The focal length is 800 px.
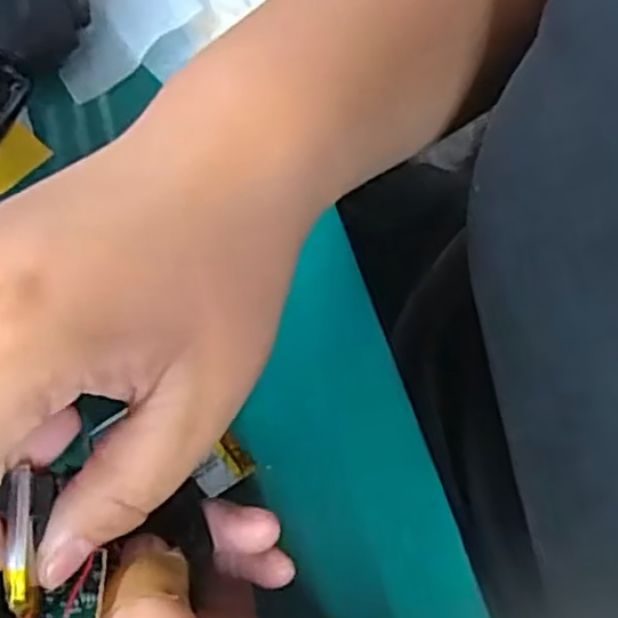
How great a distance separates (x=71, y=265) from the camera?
155 millimetres

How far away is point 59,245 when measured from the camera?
156mm

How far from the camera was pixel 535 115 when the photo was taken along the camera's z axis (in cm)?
22.3

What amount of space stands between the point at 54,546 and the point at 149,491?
0.080 ft

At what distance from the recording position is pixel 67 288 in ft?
0.500

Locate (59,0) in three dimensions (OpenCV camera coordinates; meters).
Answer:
(-0.106, -0.130, 0.331)

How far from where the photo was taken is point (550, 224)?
211mm

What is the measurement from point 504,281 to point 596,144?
1.78 inches

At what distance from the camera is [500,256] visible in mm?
232

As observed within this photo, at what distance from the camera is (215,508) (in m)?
0.203

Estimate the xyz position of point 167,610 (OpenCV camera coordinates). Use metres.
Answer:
(-0.030, 0.064, 0.164)

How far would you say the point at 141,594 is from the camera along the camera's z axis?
166 mm

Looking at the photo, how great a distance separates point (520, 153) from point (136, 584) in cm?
15.1

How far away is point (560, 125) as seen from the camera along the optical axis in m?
0.213

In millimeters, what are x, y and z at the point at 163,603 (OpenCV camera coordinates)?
(-31, 63, 165)
